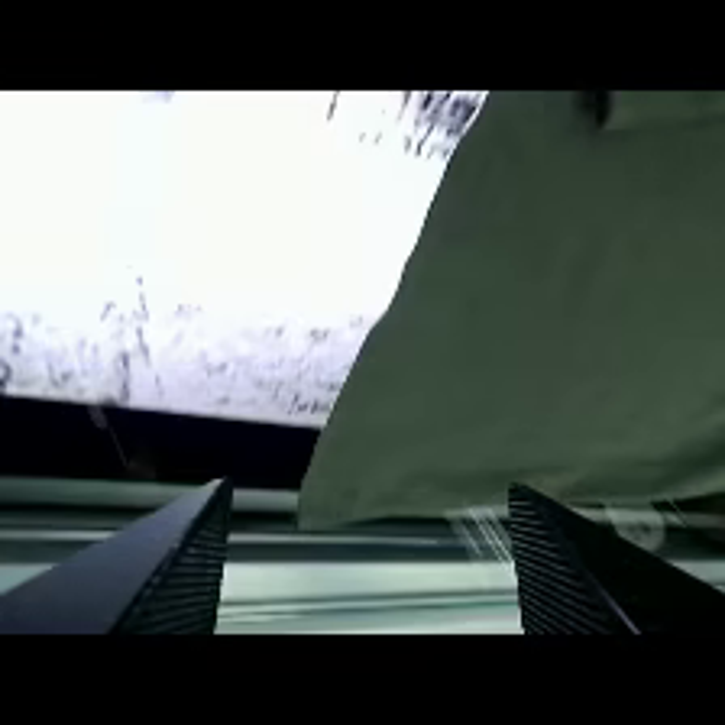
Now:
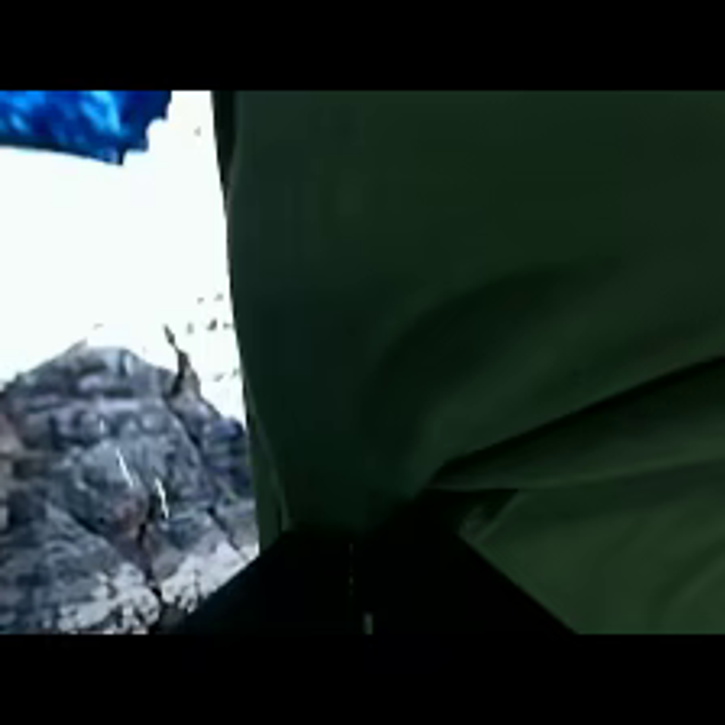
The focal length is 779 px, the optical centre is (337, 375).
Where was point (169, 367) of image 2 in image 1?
out of view
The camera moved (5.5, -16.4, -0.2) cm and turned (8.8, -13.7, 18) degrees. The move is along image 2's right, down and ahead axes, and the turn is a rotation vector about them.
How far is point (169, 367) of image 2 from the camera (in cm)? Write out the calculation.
In image 1: out of view, so can't triangulate
Depth by eye ≈ 19.1 cm
